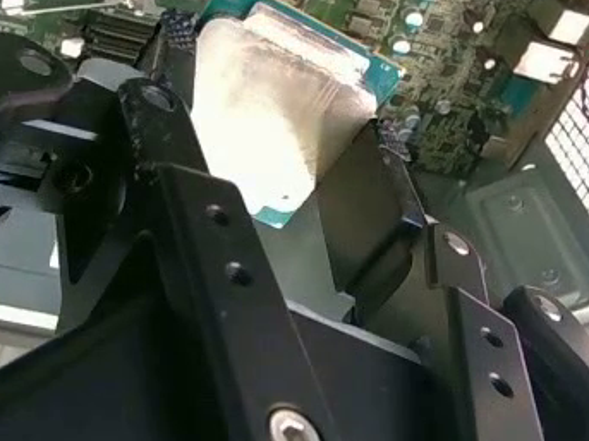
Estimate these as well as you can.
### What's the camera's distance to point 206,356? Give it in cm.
Approx. 6.8 centimetres.

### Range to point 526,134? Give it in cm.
Approx. 33.9 centimetres.

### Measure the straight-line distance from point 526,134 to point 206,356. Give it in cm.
Approx. 30.2 centimetres.

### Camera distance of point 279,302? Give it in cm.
Approx. 7.9 centimetres.

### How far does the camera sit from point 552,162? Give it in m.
Approx. 0.321 metres.

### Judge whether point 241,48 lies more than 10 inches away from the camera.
No.

